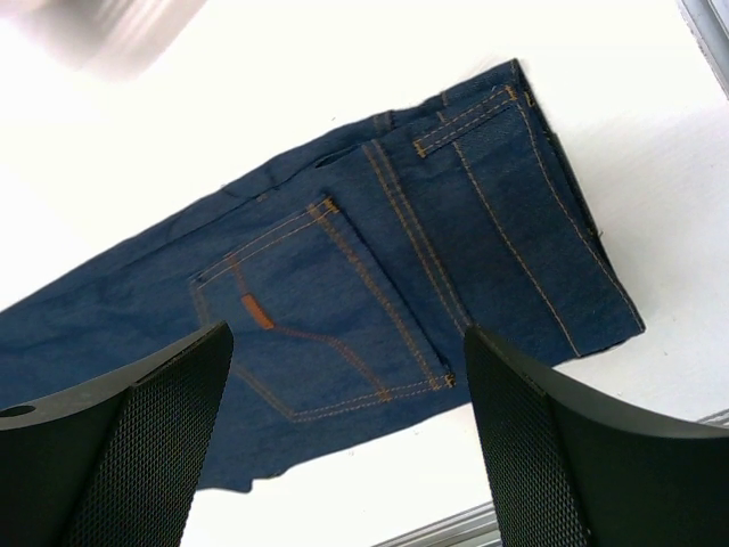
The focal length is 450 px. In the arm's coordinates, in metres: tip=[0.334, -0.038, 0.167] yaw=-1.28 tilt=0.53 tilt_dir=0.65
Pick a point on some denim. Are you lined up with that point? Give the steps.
Denim: at (431, 219)
Spot straight below the gripper: (397, 231)
Offset right in the picture ≈ 0.019 m
Offset up in the picture ≈ 0.007 m
Picture right, in the arm's axes = (cos(yaw), sin(yaw)) = (cos(-1.28), sin(-1.28)) = (0.287, -0.958)
Picture up, in the arm's axes = (-sin(yaw), cos(yaw)) = (0.958, 0.287)
Move = offset right · picture right + offset up · picture up = 0.019 · (0.287, -0.958) + 0.007 · (0.958, 0.287) = (0.012, -0.016) m
Target = tip + move = (0.334, -0.038) + (0.012, -0.016) = (0.346, -0.054) m
Distance to move = √(0.012² + (-0.016)²) = 0.02000 m
Lined up (within 0.02 m)? 0.02000 ≥ 0.02, so no
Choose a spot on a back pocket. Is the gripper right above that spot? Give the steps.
Back pocket: at (330, 342)
Spot straight below the gripper: (397, 231)
Offset right in the picture ≈ -0.045 m
Offset up in the picture ≈ -0.086 m
Picture right, in the arm's axes = (cos(yaw), sin(yaw)) = (cos(-1.28), sin(-1.28)) = (0.287, -0.958)
Picture up, in the arm's axes = (-sin(yaw), cos(yaw)) = (0.958, 0.287)
Move = offset right · picture right + offset up · picture up = -0.045 · (0.287, -0.958) + (-0.086) · (0.958, 0.287) = (-0.095, 0.018) m
Target = tip + move = (0.334, -0.038) + (-0.095, 0.018) = (0.239, -0.020) m
Distance to move = √((-0.095)² + 0.018²) = 0.097 m
Lined up (within 0.02 m)? 0.097 ≥ 0.02, so no
